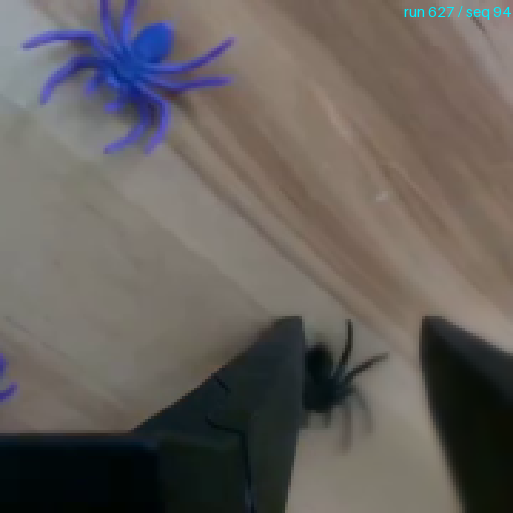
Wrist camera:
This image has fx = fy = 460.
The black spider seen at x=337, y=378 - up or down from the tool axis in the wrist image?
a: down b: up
a

